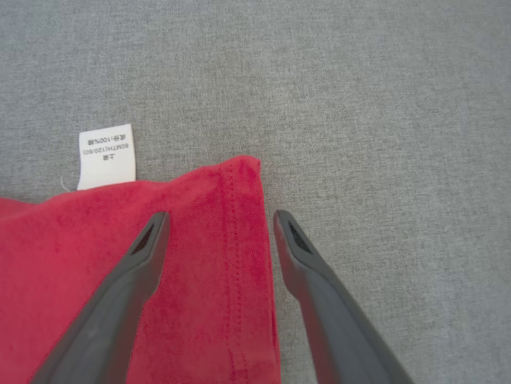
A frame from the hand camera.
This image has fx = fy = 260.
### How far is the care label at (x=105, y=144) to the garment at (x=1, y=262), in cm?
7.1 centimetres.

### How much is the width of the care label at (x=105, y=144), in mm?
26 millimetres.

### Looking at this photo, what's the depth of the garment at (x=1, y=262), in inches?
4.5 inches.

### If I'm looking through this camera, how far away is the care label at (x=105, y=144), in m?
0.125 metres.

